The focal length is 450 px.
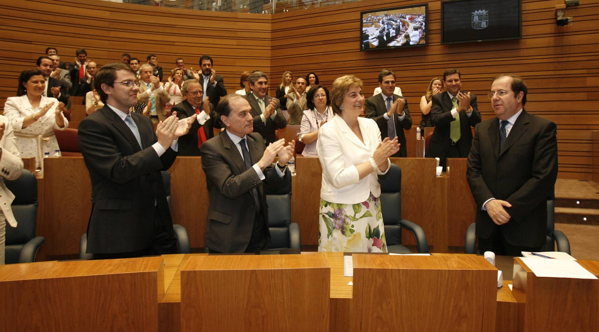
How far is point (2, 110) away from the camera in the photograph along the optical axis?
825cm

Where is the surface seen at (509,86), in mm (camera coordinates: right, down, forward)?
(1187, -449, 2568)

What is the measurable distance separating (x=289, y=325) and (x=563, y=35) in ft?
24.0

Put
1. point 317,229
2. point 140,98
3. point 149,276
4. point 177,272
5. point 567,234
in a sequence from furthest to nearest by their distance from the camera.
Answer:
point 140,98 → point 567,234 → point 317,229 → point 177,272 → point 149,276

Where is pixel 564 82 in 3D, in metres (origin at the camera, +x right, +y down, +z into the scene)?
(4.09, -1.29, 7.00)

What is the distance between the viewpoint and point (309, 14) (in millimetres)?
9188

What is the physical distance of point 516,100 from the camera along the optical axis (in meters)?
2.58

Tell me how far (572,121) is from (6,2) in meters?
9.84

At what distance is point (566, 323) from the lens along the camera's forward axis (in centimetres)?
145

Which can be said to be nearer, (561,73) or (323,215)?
(323,215)

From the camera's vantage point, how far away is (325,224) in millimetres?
2543

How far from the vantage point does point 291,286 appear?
1.41 m

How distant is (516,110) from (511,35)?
533 cm

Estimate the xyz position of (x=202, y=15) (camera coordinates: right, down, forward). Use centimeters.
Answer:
(-205, -319, 962)

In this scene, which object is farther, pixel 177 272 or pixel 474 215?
pixel 474 215

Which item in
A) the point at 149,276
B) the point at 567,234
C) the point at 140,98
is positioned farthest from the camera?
the point at 140,98

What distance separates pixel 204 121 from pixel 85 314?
125 inches

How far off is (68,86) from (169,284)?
677 cm

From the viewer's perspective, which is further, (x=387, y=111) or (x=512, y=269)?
(x=387, y=111)

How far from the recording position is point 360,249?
2.49m

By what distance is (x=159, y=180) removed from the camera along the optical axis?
2367 millimetres

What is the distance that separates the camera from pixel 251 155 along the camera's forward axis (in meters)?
2.49

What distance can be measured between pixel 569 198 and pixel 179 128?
483 cm
